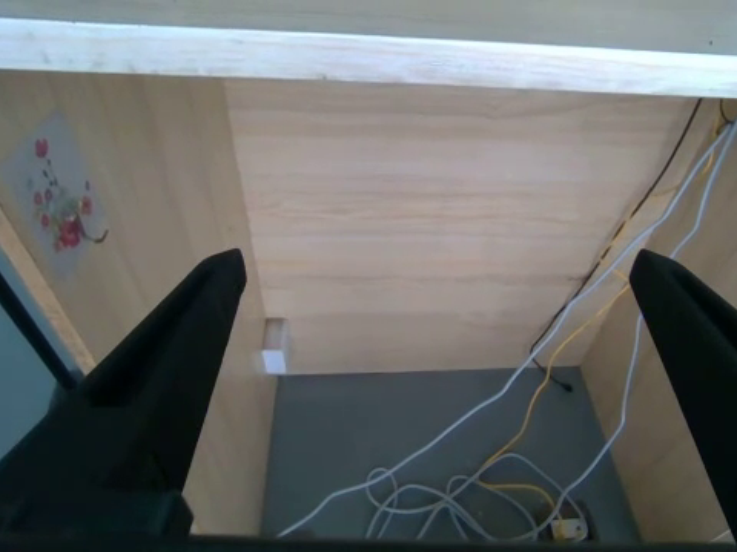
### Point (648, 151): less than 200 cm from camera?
yes

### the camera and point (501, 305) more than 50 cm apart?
yes

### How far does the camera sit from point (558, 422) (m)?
1.12 m

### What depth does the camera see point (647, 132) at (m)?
0.77 m

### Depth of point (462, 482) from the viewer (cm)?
104 cm

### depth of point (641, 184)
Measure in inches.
33 in

